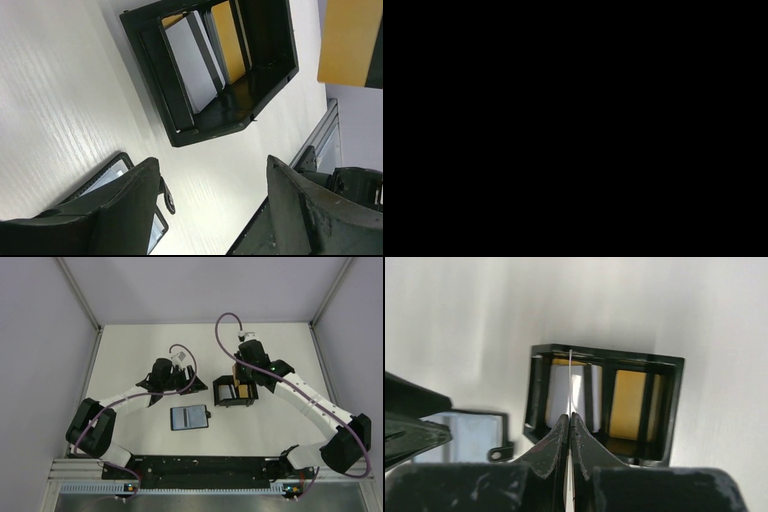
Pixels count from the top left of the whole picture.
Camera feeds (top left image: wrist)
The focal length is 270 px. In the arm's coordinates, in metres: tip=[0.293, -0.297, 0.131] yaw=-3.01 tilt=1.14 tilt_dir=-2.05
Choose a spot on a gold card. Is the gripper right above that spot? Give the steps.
Gold card: pixel (356, 24)
Going straight down, the gripper lands at: (104, 149)
Gap right in the picture ~ 0.088 m
Gap up in the picture ~ 0.087 m
Picture right, in the arm's axes = (cos(yaw), sin(yaw)) = (cos(-3.01), sin(-3.01)) = (-0.991, -0.131)
Picture up, in the arm's axes = (-sin(yaw), cos(yaw)) = (0.131, -0.991)
Move = gap right * picture right + gap up * picture up = 0.088 * (-0.991, -0.131) + 0.087 * (0.131, -0.991) = (-0.076, -0.098) m
Target = tip + move = (0.293, -0.297) + (-0.076, -0.098) = (0.217, -0.395) m
Length of the move = sqrt((-0.076)**2 + (-0.098)**2) = 0.124 m
Lined up (within 0.02 m)? 0.124 >= 0.02, so no
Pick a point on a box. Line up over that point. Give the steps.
Box: pixel (221, 119)
Going straight down, the gripper lands at: (104, 149)
Gap right in the picture ~ 0.084 m
Gap up in the picture ~ 0.023 m
Picture right, in the arm's axes = (cos(yaw), sin(yaw)) = (cos(-3.01), sin(-3.01)) = (-0.991, -0.131)
Picture up, in the arm's axes = (-sin(yaw), cos(yaw)) = (0.131, -0.991)
Move = gap right * picture right + gap up * picture up = 0.084 * (-0.991, -0.131) + 0.023 * (0.131, -0.991) = (-0.080, -0.034) m
Target = tip + move = (0.293, -0.297) + (-0.080, -0.034) = (0.213, -0.331) m
Length of the move = sqrt((-0.080)**2 + (-0.034)**2) = 0.087 m
Lined up before moving (within 0.02 m)? 0.087 >= 0.02, so no
